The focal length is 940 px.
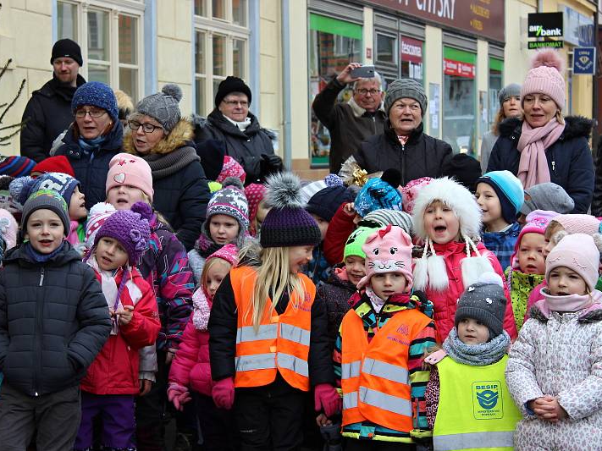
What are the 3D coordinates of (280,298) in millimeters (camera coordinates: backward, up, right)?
(-4757, -367, -102)

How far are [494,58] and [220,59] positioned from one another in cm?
1422

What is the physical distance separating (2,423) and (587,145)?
13.8ft

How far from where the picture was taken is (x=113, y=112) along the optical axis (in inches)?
243

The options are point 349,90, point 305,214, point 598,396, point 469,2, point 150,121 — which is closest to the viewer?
point 598,396

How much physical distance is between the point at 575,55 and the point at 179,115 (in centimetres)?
2136

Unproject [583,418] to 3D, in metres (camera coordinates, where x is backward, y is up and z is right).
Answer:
(-4.21, -0.86, 1.26)

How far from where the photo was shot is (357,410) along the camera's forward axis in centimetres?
453

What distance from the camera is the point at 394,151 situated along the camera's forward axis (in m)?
6.43

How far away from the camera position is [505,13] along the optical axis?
26.7m

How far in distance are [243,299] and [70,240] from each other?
1314mm

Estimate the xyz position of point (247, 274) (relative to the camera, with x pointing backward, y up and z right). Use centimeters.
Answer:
(-480, -25, -27)

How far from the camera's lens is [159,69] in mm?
12268

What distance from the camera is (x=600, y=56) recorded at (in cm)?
3527

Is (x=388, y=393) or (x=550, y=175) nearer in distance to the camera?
(x=388, y=393)

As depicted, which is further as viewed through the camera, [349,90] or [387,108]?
[349,90]

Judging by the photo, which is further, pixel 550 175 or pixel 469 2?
pixel 469 2

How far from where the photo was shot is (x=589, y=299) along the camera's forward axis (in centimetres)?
435

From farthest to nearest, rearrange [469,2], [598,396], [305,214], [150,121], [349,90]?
[469,2] > [349,90] > [150,121] > [305,214] > [598,396]

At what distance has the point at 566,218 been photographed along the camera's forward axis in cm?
521

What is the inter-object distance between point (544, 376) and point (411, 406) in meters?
0.63

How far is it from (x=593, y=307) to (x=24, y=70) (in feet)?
23.7

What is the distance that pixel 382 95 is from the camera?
842cm
